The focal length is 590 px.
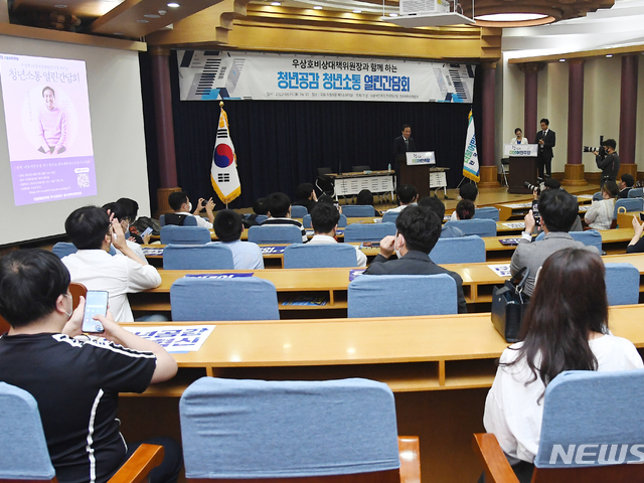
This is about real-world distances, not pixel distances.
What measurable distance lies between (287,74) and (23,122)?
4.98 meters

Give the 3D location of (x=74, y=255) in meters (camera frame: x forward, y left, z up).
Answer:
(2.86, 1.17, -0.06)

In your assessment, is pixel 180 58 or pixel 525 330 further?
pixel 180 58

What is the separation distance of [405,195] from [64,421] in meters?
4.32

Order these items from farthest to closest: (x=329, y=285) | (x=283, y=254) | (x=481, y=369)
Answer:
1. (x=283, y=254)
2. (x=329, y=285)
3. (x=481, y=369)

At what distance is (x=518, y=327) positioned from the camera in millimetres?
2006

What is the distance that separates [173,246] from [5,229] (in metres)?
3.87

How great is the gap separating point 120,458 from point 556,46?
13.4 meters

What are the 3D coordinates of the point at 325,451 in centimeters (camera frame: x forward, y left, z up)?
(134, -1, -47)

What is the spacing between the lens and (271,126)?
11006 millimetres

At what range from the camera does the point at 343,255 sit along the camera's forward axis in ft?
11.9

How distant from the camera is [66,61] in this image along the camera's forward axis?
7.31m

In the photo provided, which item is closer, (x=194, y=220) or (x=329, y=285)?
(x=329, y=285)

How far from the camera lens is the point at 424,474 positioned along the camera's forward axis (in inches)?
90.0

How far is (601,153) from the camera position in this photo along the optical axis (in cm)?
1086

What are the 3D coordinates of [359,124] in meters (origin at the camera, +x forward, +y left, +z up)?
(12.12, -0.77, 2.39)

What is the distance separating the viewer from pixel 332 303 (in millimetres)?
3160

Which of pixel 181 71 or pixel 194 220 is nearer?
pixel 194 220

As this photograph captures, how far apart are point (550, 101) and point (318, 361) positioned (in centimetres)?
1336

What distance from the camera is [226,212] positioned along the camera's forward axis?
380cm

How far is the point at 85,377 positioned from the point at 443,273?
1.58m

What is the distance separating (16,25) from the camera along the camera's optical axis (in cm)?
657

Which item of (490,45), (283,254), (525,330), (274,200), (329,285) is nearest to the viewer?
(525,330)
